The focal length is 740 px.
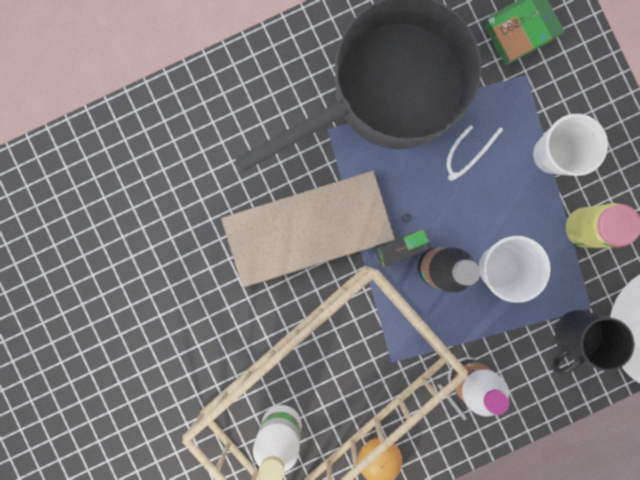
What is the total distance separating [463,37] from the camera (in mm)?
1039

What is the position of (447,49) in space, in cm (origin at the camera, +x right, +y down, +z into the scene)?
(19.3, -28.9, 111.8)

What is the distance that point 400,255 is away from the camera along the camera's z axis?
1.035 m

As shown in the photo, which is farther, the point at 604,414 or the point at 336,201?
the point at 604,414

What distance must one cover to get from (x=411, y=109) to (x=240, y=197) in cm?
29.1

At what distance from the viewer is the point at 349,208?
108.6 centimetres

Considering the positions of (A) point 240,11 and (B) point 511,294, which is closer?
(B) point 511,294

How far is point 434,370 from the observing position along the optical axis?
1106mm

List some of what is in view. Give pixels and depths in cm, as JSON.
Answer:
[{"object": "box", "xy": [522, 28], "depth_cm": 109.4}, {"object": "bottle", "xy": [277, 442], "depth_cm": 95.0}]

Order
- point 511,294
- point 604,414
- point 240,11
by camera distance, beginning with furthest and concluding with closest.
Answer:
1. point 240,11
2. point 604,414
3. point 511,294

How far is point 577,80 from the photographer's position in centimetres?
112.2

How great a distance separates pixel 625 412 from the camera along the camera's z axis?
63.63 inches

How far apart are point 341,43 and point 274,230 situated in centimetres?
28.3

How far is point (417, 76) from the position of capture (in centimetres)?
111.7

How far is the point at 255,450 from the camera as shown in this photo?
0.971 metres

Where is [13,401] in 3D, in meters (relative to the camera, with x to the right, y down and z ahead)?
(-0.465, 0.245, 1.119)

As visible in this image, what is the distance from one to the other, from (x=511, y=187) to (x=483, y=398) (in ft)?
1.124

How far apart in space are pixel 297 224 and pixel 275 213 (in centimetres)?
3.6
